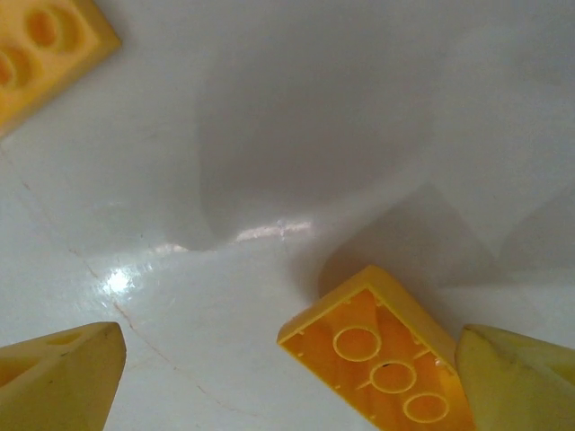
Q: What is the distance between the camera and the surface at x=307, y=402? Use a full sentence.
A: The depth of the surface at x=307, y=402 is 138 mm.
Q: What's the spatial distance between the surface at x=343, y=111 and the overturned yellow brick at pixel x=386, y=364? Reply in plain English.
A: Straight-line distance, the surface at x=343, y=111 to the overturned yellow brick at pixel x=386, y=364: 68 mm.
Q: the depth at the overturned yellow brick at pixel x=386, y=364? Use a full sentence.
A: Relative to the camera, the overturned yellow brick at pixel x=386, y=364 sits at a depth of 94 mm.
Q: distance from camera to the surface at x=90, y=331? Use a full sentence.
A: The distance from the camera to the surface at x=90, y=331 comes out to 84 mm.
Q: Given the surface at x=417, y=84 and the surface at x=148, y=212, return the one closer to the camera. Use a full sentence.
A: When the surface at x=417, y=84 and the surface at x=148, y=212 are compared by distance to the camera, the closer is the surface at x=417, y=84.
